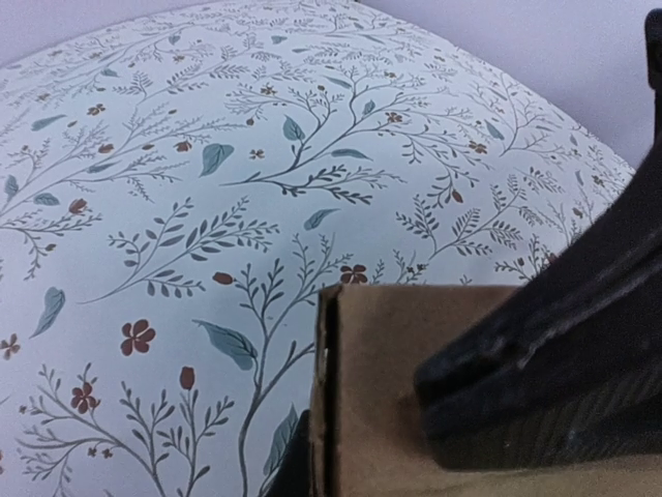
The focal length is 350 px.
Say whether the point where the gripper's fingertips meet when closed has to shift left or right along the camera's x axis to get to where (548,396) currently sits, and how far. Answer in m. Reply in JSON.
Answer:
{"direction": "right", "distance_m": 0.019}

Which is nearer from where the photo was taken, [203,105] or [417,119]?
[203,105]

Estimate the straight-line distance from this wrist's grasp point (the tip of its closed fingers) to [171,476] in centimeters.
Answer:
6.7

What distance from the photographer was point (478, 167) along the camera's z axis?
25.3cm

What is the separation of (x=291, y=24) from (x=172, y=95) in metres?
0.234

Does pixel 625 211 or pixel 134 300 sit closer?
pixel 625 211

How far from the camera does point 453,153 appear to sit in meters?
0.257

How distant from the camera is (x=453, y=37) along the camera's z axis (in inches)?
20.13

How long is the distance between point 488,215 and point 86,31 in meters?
0.511

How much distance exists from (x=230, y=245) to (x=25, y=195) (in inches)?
5.73

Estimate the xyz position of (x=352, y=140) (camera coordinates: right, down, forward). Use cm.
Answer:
(1.7, -7.3, 24.2)

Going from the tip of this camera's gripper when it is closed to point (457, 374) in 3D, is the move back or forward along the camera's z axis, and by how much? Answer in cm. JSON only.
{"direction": "back", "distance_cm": 5.8}

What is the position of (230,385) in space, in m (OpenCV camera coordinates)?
(-0.039, 0.056, 0.128)

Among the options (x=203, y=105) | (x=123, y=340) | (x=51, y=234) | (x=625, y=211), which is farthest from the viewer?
(x=203, y=105)

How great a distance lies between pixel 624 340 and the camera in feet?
0.075

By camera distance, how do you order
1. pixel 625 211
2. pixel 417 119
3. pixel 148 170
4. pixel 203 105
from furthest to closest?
pixel 417 119, pixel 203 105, pixel 148 170, pixel 625 211

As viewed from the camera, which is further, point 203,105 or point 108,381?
point 203,105

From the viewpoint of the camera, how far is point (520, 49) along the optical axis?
0.437 meters

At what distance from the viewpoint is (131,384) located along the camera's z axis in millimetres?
119

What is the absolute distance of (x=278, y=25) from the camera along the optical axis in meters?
0.385

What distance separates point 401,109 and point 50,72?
0.360 metres

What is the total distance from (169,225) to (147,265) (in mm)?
26

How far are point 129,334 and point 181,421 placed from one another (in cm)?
4.4

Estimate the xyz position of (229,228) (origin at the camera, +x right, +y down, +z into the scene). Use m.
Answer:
(-0.051, -0.008, 0.177)

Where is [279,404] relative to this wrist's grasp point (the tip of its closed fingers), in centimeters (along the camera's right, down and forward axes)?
(-1.9, 1.0, 3.5)

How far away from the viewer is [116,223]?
0.543 ft

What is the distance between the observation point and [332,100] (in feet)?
0.903
